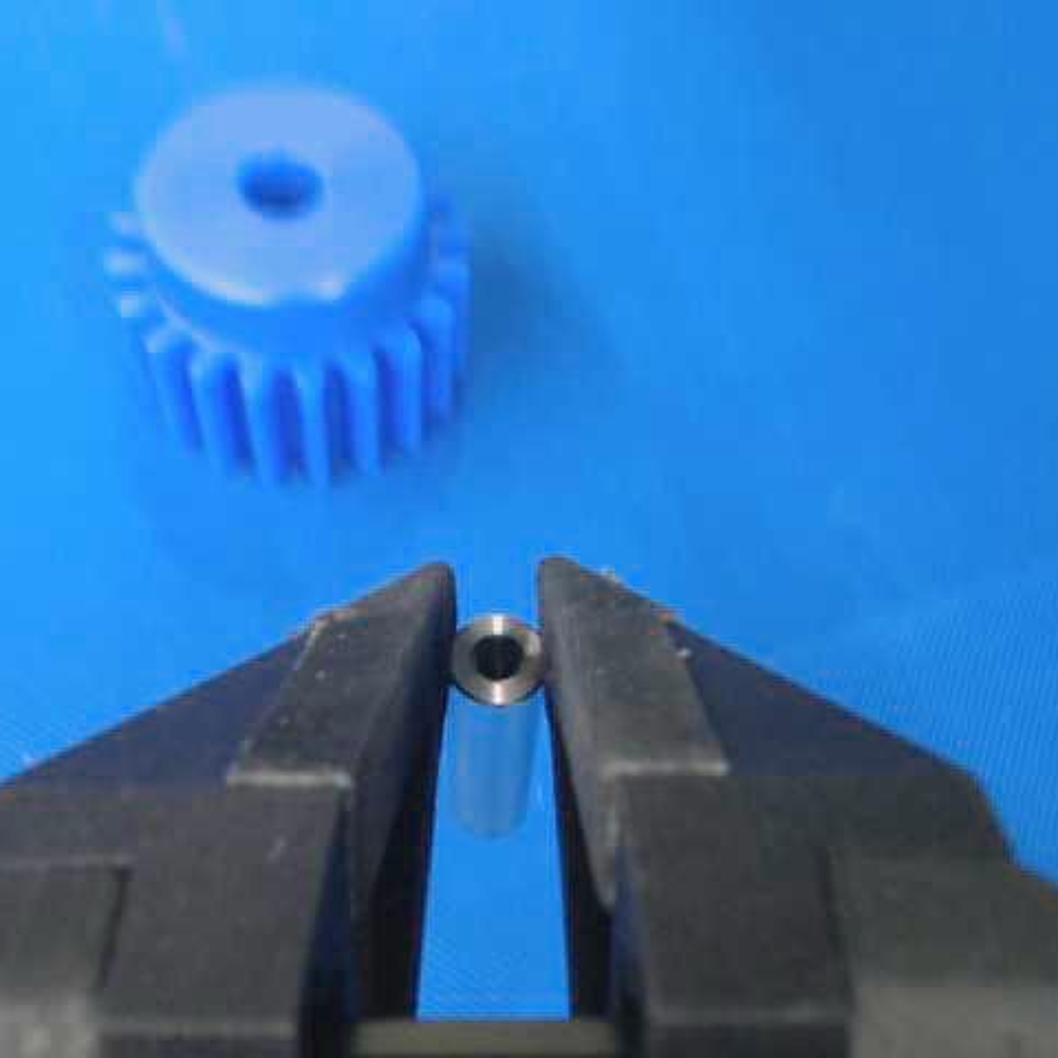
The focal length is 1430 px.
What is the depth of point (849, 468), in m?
0.272
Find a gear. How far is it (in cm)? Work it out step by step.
Location: (285, 263)
Edge pixels: (217, 97), (373, 469)
Apparent size = sqrt((373 - 217)^2 + (469 - 97)^2) = 403 px
Actual size ≈ 7.0 cm
Depth = focal length * actual size / apparent size = 1430 * 7.0 / 403 = 24.8 cm
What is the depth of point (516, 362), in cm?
28.1
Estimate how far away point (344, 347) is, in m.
0.240
